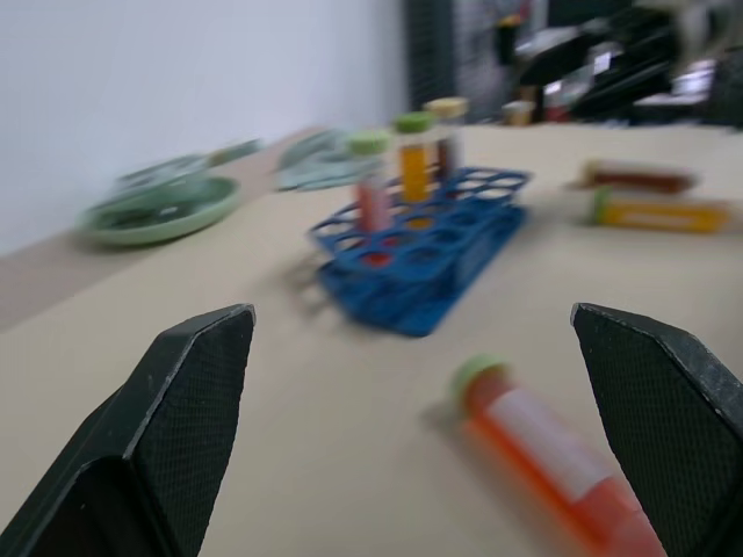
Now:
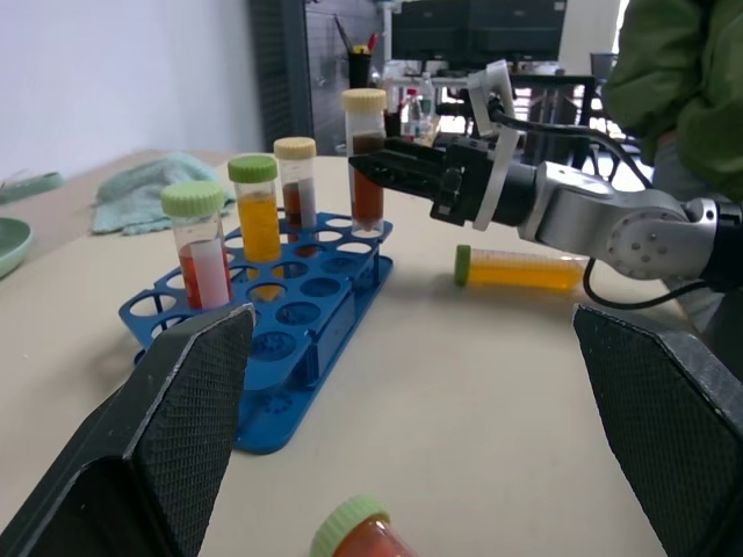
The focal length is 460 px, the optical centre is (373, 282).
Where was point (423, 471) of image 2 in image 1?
[544, 358]
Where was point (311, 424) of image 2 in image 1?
[452, 321]
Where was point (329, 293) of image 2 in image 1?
[471, 223]
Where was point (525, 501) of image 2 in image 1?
hidden
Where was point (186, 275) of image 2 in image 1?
[359, 204]
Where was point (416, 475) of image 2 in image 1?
[538, 360]
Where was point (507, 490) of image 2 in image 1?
hidden
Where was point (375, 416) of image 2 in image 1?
[506, 320]
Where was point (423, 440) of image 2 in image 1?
[546, 338]
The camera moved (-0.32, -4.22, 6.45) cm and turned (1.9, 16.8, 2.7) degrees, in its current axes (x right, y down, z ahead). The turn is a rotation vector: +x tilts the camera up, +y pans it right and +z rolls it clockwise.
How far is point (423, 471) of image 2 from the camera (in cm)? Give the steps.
Match in image 1: (544, 358)
Lens distortion: small
Without the rotation = (544, 358) rotated by (-1.9, -16.8, -2.7) degrees = (406, 364)
Parallax in y = 364 - 471 = -107 px
Pixels from centre = 364 - 282 = 82 px
Depth = (focal length × move down - pixels from centre × move ahead) / parallax = (460 × (-4.22) - 82 × 6.45) / (-107) = (-1941.2 - 528.9) / (-107) = -2470.1 / (-107) = 23.1 cm
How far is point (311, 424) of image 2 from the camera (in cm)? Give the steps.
Match in image 1: (452, 321)
Lens distortion: small
Without the rotation = (452, 321) rotated by (-1.9, -16.8, -2.7) degrees = (318, 336)
Parallax in y = 336 - 424 = -88 px
Pixels from centre = 336 - 282 = 54 px
Depth = (focal length × move down - pixels from centre × move ahead) / parallax = (460 × (-4.22) - 54 × 6.45) / (-88) = (-1941.2 - 348.3) / (-88) = -2289.5 / (-88) = 26.0 cm
